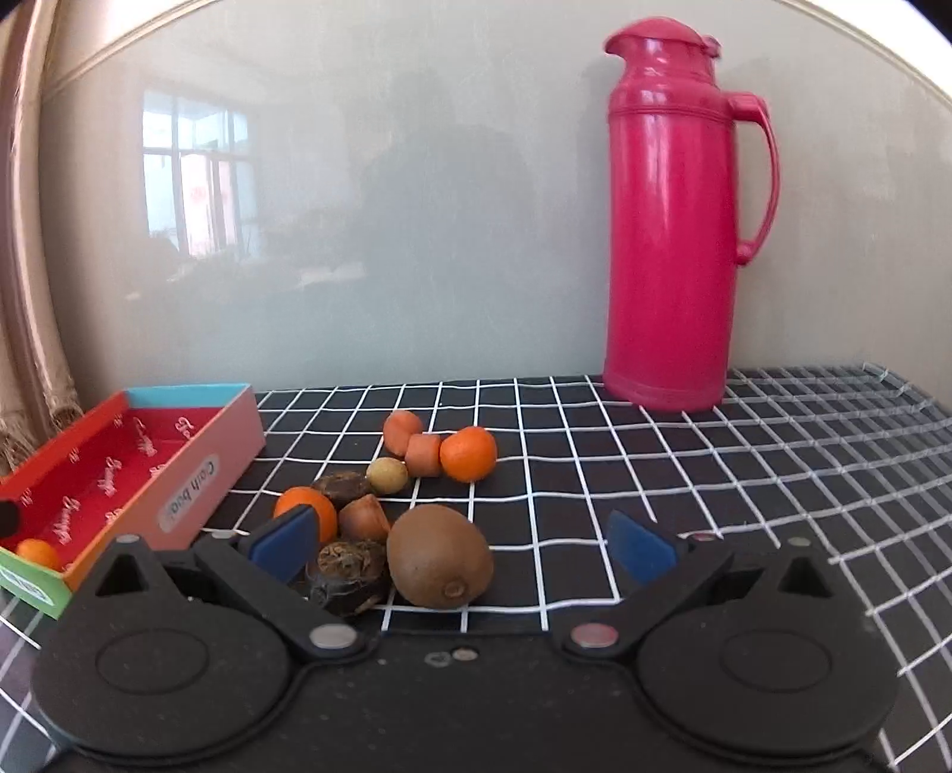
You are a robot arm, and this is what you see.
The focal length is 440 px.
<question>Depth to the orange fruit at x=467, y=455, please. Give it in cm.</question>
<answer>Roughly 29.3 cm.</answer>
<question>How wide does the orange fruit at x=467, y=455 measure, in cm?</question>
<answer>It's about 3.9 cm across.</answer>
